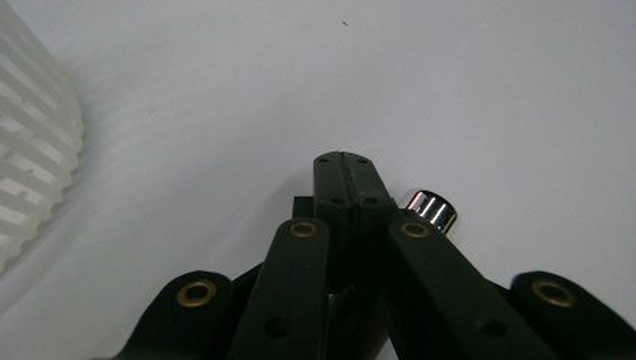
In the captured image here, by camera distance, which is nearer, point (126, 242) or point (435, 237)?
point (435, 237)

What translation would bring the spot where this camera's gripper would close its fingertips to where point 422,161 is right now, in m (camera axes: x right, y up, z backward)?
(0.029, 0.014, -0.009)

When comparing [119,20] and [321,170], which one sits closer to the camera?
[321,170]

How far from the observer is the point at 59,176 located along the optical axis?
105 millimetres

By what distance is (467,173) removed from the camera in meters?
0.121

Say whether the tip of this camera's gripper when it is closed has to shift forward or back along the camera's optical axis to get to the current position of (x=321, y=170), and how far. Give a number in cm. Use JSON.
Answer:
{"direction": "back", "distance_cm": 2.0}

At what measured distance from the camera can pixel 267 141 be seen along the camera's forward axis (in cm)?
12.2

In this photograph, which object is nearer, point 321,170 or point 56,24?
point 321,170

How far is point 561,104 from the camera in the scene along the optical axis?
0.449 feet

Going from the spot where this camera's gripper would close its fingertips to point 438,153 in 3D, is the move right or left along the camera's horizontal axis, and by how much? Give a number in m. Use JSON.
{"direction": "right", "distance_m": 0.036}

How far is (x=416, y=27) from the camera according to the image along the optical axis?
151 millimetres

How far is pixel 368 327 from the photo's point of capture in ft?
0.258

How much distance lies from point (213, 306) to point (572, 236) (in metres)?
0.122

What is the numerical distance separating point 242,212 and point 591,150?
5.41 inches

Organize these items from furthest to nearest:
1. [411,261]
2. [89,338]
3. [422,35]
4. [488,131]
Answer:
[422,35] > [488,131] > [89,338] > [411,261]

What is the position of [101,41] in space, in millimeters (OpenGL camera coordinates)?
(-93, 60, -139)

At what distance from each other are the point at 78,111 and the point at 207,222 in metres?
0.065

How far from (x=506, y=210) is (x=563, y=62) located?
8.5 centimetres

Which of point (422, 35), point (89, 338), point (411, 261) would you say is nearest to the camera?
point (411, 261)

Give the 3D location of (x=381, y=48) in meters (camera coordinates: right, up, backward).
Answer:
(0.029, 0.058, -0.145)

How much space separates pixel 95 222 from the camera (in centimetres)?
10.6

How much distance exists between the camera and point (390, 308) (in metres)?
0.071

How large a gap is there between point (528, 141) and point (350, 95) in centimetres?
7.3

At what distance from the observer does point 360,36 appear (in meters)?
0.147

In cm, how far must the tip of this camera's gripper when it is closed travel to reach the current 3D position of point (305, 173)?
1.8

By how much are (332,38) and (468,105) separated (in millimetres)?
66

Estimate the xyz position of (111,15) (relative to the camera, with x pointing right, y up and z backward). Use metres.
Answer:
(-0.092, 0.074, -0.145)
